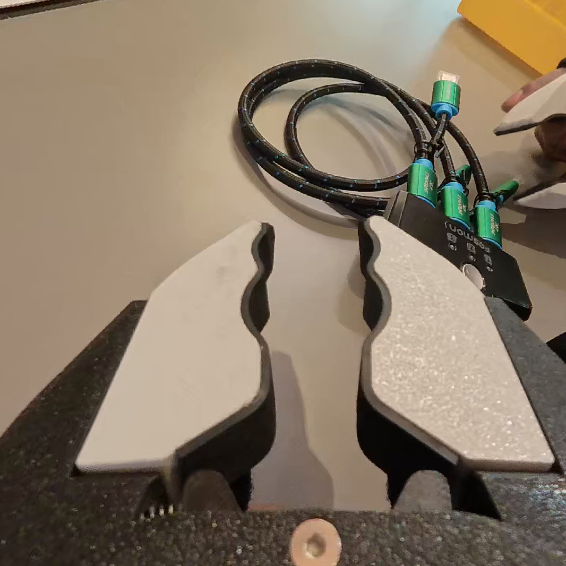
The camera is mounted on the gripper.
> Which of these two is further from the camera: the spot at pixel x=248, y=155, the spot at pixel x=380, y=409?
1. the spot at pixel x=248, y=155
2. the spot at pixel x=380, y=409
1.
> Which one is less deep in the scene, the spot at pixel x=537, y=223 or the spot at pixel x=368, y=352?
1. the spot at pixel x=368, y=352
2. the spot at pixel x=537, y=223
1.
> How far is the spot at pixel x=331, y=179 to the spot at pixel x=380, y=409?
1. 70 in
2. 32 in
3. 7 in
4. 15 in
3.
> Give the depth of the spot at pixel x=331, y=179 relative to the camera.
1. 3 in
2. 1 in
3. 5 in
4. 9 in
4.
